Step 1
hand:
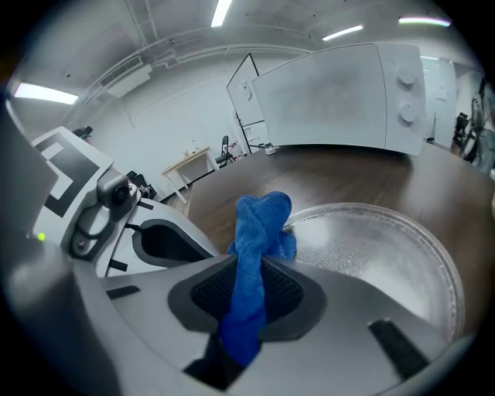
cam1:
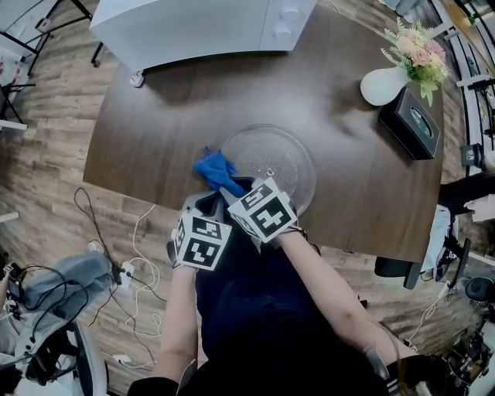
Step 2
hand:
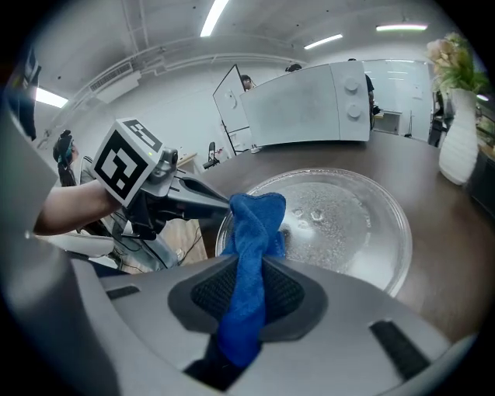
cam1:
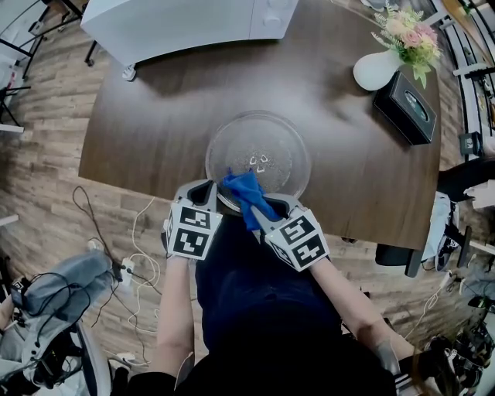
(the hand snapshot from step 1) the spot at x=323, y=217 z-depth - 5 in
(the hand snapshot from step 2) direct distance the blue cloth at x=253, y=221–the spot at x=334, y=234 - 4 in
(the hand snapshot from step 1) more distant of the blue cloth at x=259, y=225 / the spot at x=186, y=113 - the spot at x=186, y=113
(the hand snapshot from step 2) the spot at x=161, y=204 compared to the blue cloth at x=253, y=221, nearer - the blue cloth at x=253, y=221
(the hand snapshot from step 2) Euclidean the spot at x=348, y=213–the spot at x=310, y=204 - 2 in
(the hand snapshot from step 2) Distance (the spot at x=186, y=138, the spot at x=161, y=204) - 125 in
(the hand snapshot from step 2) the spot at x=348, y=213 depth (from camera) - 5 in
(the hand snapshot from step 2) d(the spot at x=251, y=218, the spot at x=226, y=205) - 3 in
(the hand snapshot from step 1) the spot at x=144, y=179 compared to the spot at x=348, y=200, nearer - the spot at x=348, y=200
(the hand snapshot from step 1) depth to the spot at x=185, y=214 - 75 in
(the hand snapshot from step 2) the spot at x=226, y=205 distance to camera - 7 in
